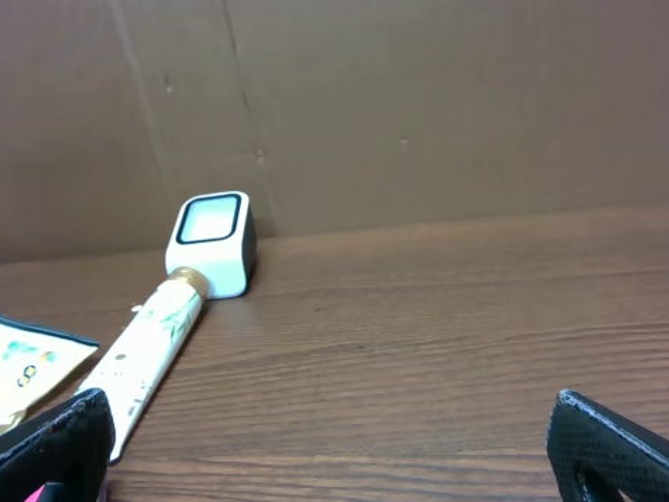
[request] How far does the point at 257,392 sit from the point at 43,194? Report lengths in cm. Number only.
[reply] 53
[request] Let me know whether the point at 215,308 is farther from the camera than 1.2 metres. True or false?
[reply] False.
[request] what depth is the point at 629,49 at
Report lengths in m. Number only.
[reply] 0.51
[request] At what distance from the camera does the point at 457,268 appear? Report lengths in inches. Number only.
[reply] 20
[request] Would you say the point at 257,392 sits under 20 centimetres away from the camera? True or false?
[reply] False.
